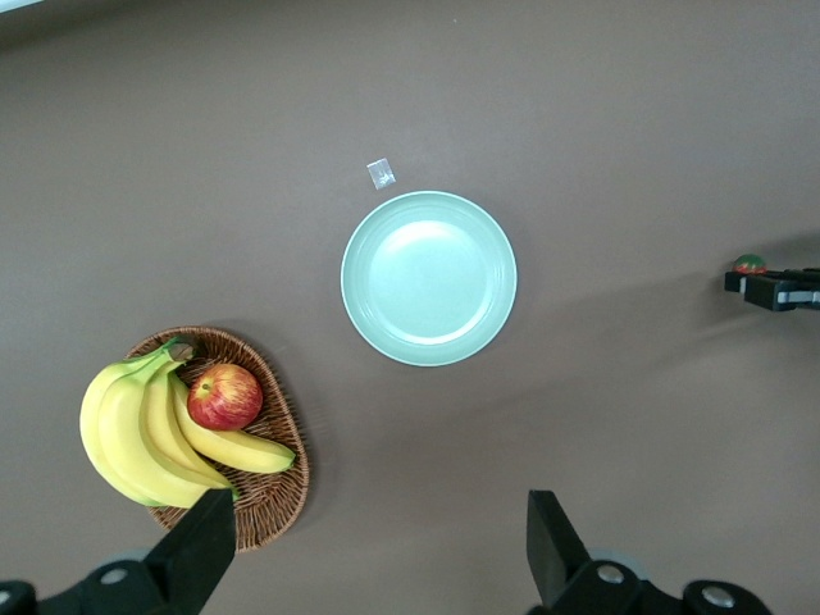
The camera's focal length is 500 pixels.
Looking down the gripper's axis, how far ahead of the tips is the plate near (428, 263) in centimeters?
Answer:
42.3 cm.
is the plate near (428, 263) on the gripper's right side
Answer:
Yes.
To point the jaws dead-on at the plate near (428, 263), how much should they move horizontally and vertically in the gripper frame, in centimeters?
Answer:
Right: 2.6 cm; up: 8.3 cm.
